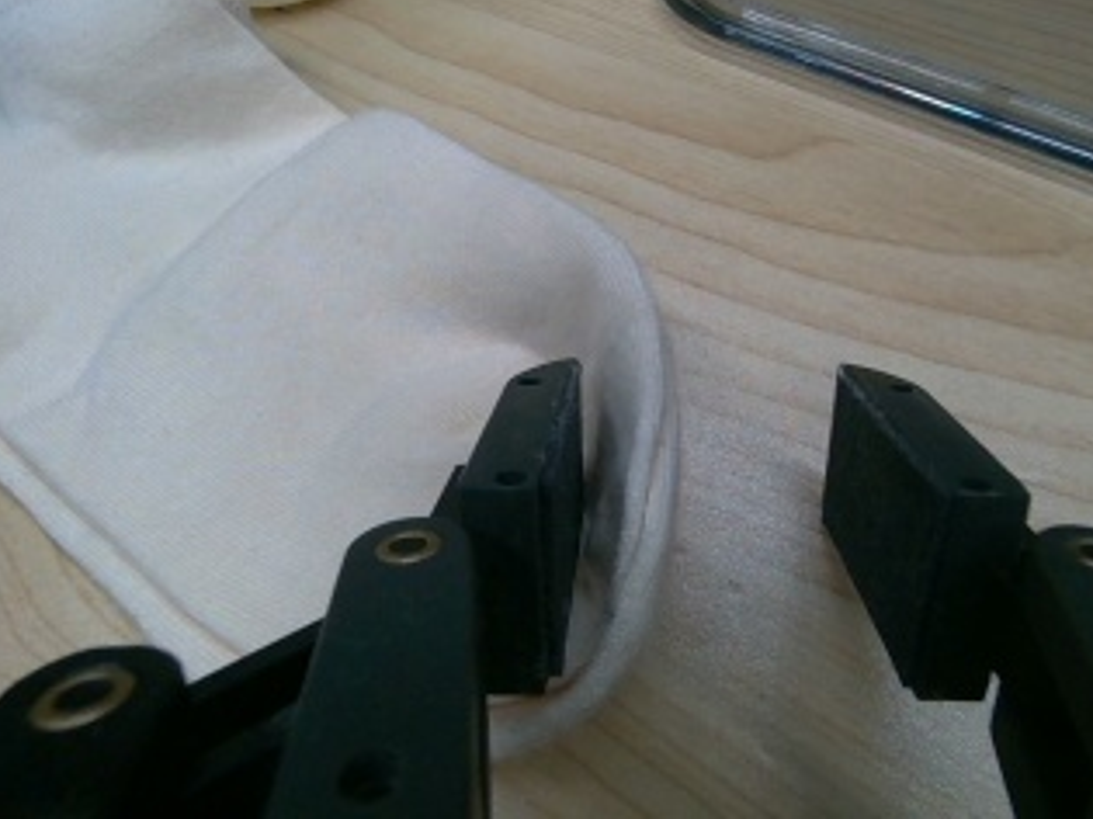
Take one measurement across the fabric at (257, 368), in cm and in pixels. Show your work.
Real size ≈ 8.2 cm
Edge pixels: (123, 597), (404, 119)
Apparent size = sqrt((404 - 123)^2 + (597 - 119)^2) = 554 px
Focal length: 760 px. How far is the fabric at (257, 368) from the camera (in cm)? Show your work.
Distance = focal length * real size / apparent size = 760 * 8.2 / 554 = 11.2 cm
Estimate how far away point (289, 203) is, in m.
0.115
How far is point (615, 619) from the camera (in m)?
0.102
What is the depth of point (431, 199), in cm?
11.0
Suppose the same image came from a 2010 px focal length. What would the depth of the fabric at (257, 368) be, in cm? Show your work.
Distance = focal length * real size / apparent size = 2010 * 8.2 / 554 = 29.8 cm
